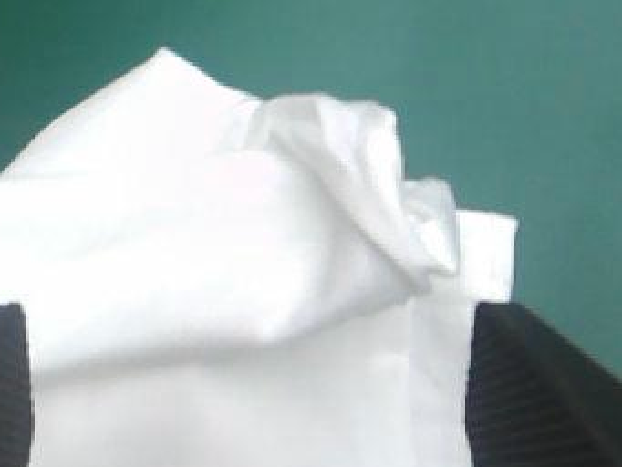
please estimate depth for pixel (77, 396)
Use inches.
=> 8.1 inches.
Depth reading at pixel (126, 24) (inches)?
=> 9.4 inches.
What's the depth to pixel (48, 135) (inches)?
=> 8.4 inches.
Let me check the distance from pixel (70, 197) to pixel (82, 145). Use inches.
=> 0.5 inches.
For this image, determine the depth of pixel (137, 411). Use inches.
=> 8.1 inches.
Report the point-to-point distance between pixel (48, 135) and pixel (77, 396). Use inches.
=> 2.4 inches.
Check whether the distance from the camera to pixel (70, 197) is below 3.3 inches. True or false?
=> False.
